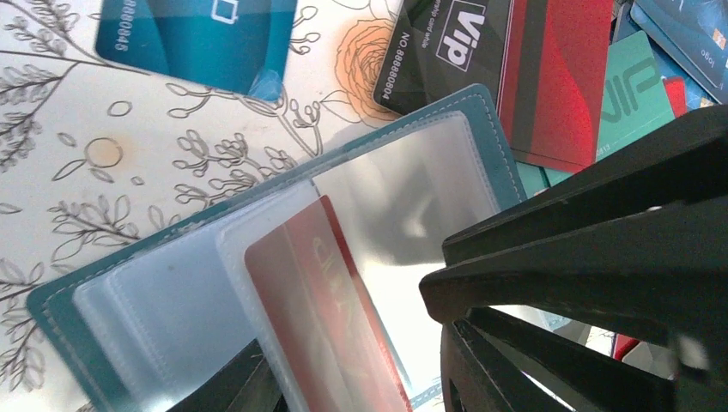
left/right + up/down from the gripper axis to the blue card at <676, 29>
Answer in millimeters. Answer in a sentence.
Aligning the claw with the blue card at <676, 29> in gripper coordinates takes 156 mm to the right and 73 mm up.
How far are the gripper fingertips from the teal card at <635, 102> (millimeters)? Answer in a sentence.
The teal card at <635, 102> is located 175 mm from the end effector's fingertips.
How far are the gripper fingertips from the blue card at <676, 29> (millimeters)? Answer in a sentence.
The blue card at <676, 29> is located 222 mm from the end effector's fingertips.
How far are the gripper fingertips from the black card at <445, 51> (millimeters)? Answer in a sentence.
The black card at <445, 51> is located 112 mm from the end effector's fingertips.
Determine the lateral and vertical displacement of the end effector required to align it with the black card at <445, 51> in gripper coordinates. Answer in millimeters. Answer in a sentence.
In the end effector's frame, pointing the fingers straight at the black card at <445, 51> calls for a shift of 29 mm to the right and 65 mm up.
